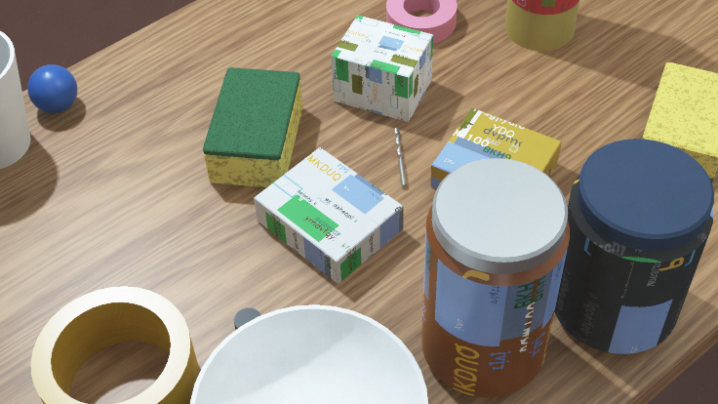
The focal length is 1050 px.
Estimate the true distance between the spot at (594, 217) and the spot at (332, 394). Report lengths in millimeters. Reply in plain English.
That's roughly 207mm.

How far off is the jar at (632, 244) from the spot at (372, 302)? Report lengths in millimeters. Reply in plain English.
Around 199mm, point to point.

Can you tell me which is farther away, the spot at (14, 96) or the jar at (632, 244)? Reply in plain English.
The spot at (14, 96), by depth.

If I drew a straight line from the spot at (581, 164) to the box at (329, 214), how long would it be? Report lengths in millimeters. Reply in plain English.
207mm

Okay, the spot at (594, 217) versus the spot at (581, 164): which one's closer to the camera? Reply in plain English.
Looks like the spot at (594, 217).

